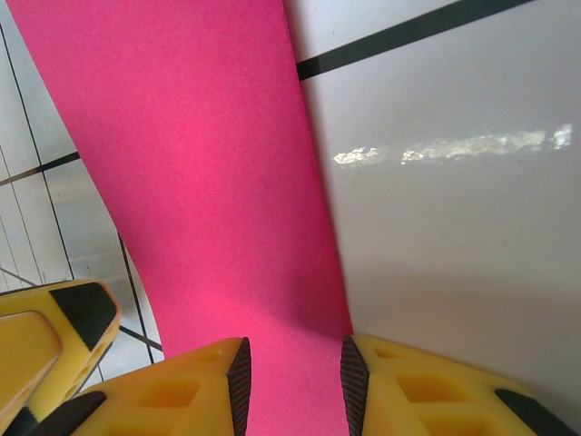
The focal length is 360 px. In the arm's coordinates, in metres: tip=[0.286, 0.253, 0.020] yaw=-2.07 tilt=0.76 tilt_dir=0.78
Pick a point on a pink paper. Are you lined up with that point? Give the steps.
Pink paper: pixel (176, 93)
Spot straight below the gripper: (315, 342)
Offset right in the picture ≈ -0.040 m
Offset up in the picture ≈ 0.067 m
Picture right, in the arm's axes = (cos(yaw), sin(yaw)) = (cos(-2.07), sin(-2.07)) = (-0.479, -0.878)
Picture up, in the arm's axes = (-sin(yaw), cos(yaw)) = (0.878, -0.479)
Move = offset right · picture right + offset up · picture up = -0.040 · (-0.479, -0.878) + 0.067 · (0.878, -0.479) = (0.078, 0.003) m
New position = tip + move = (0.286, 0.253) + (0.078, 0.003) = (0.364, 0.256) m
Length of the move = √(0.078² + 0.003²) = 0.078 m
Lined up (within 0.02 m)? 0.078 ≥ 0.02, so no
